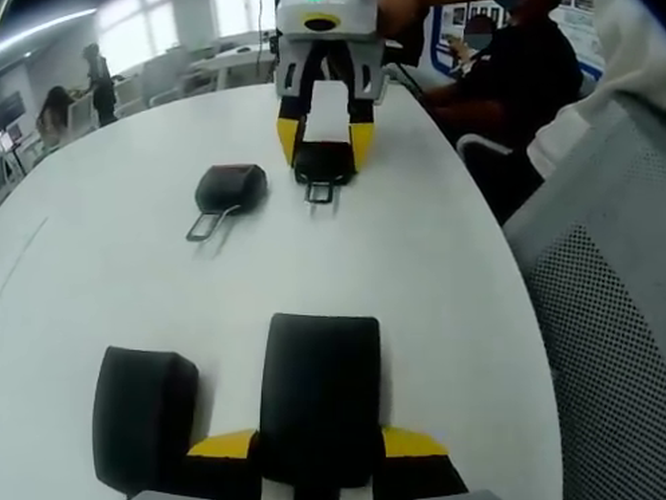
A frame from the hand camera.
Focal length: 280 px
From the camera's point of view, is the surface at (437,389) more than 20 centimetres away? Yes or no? No.
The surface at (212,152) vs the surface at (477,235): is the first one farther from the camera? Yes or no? Yes.
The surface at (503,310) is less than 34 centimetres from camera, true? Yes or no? Yes.
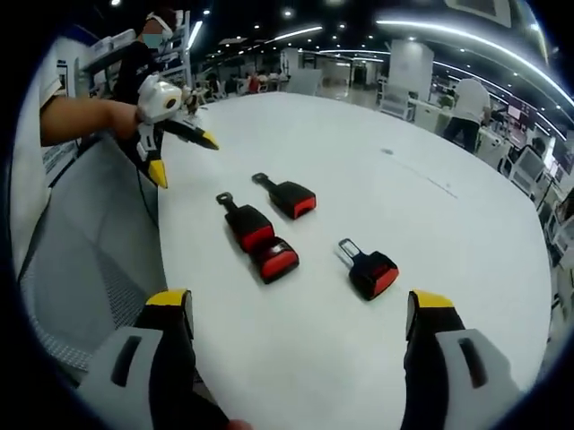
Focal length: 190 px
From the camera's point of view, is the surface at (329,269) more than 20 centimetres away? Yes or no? Yes.
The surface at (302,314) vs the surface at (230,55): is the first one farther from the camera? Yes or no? No.
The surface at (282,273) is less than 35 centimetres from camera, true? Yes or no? Yes.
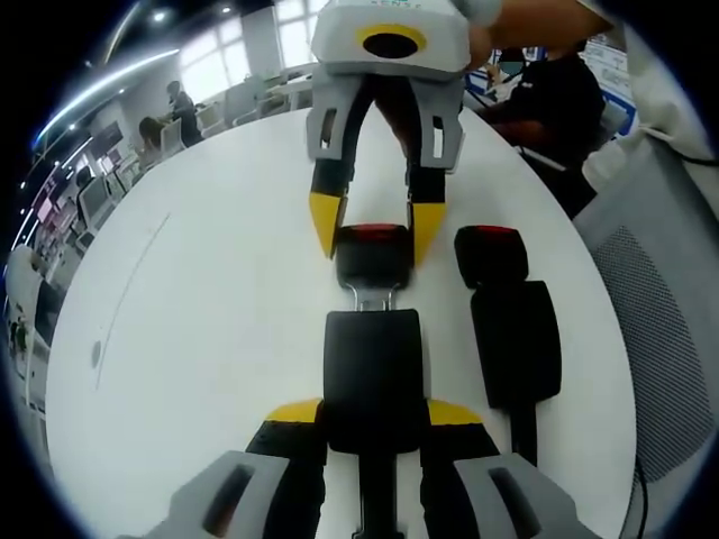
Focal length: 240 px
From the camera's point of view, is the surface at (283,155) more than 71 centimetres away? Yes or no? No.
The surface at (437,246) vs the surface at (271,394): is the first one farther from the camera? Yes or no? Yes.
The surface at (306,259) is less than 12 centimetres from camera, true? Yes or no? No.
